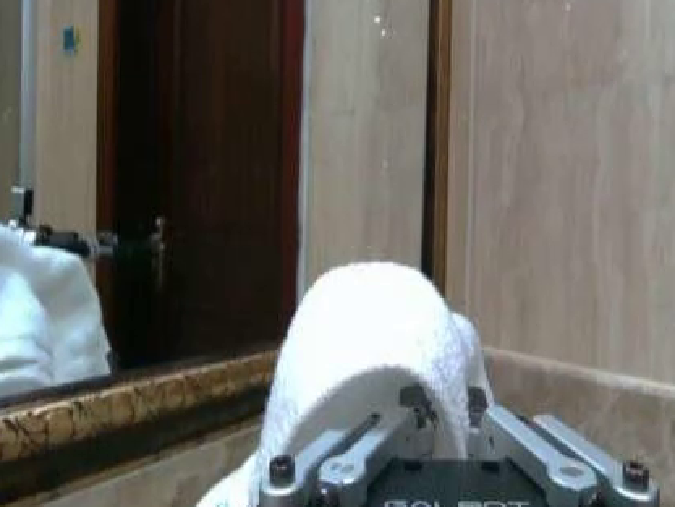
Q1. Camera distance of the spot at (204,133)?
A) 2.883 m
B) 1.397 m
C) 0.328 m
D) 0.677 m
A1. B) 1.397 m

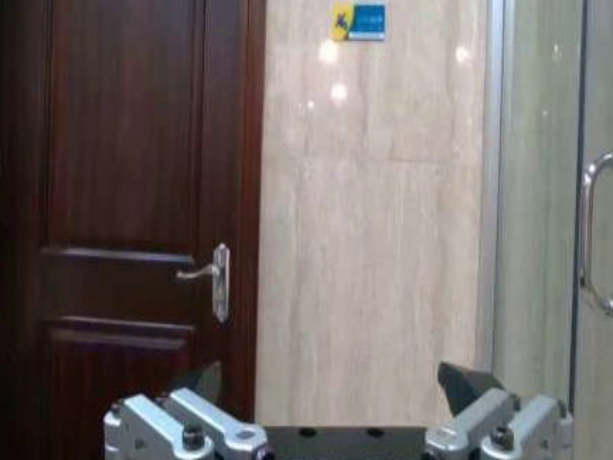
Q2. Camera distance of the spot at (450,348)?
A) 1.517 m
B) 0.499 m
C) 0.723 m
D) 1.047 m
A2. D) 1.047 m

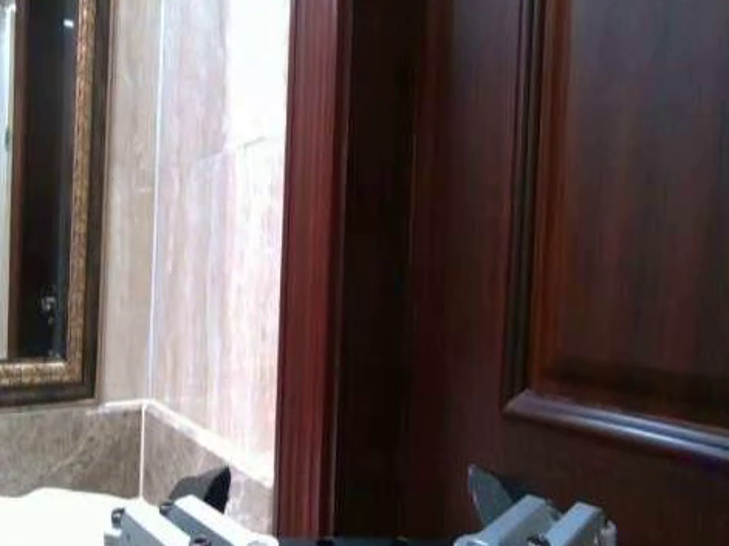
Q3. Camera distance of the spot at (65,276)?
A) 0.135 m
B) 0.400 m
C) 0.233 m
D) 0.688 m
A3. D) 0.688 m

